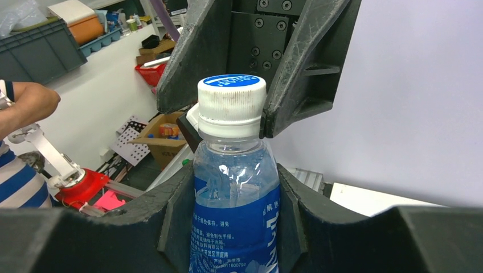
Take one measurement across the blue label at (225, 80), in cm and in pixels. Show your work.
Actual size: about 2.3 cm
Edge pixels: (203, 80), (259, 80)
Size in the image = 259 - 203 = 56 px
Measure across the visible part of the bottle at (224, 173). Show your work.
Actual size: about 3.7 cm
Edge pixels: (194, 172), (277, 175)
Size in the image = sqrt((277 - 194)^2 + (175 - 172)^2) = 83 px
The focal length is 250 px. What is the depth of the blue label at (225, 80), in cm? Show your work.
Depth = focal length * actual size / size in the image = 250 * 2.3 / 56 = 10.3 cm
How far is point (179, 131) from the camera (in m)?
1.534
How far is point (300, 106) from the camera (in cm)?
14.0
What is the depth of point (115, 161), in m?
2.298
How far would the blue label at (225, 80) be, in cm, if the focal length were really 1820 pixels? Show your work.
Depth = focal length * actual size / size in the image = 1820 * 2.3 / 56 = 74.8 cm
